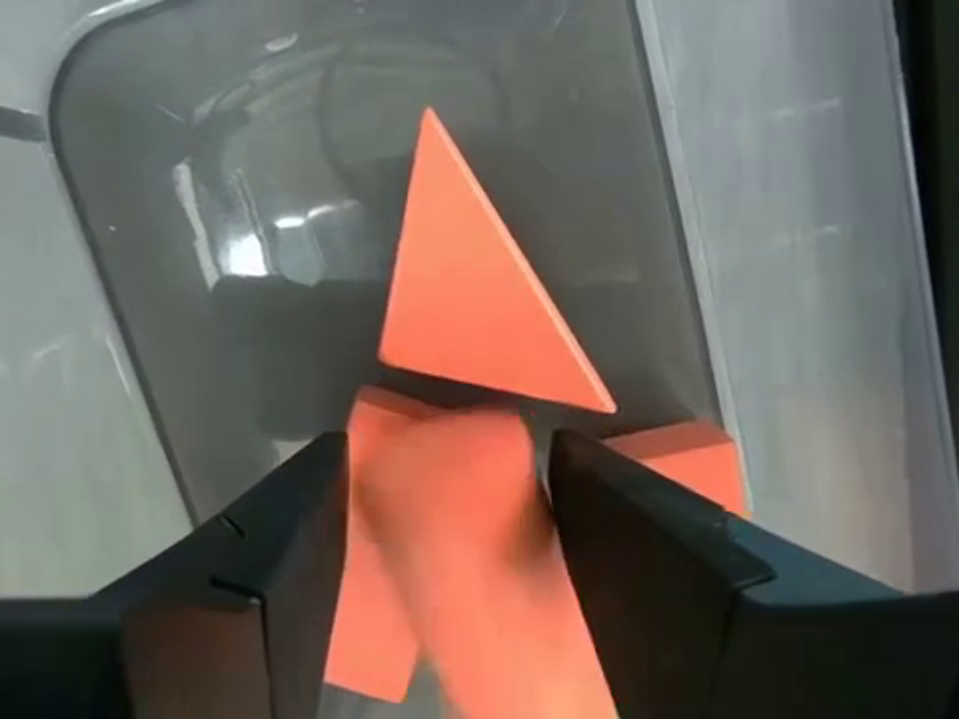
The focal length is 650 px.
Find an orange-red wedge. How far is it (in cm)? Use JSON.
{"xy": [468, 278], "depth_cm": 10.6}
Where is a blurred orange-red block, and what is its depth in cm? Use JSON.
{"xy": [458, 582], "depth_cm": 10.8}
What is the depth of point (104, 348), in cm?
14.6
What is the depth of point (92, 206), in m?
0.14
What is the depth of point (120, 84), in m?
0.14
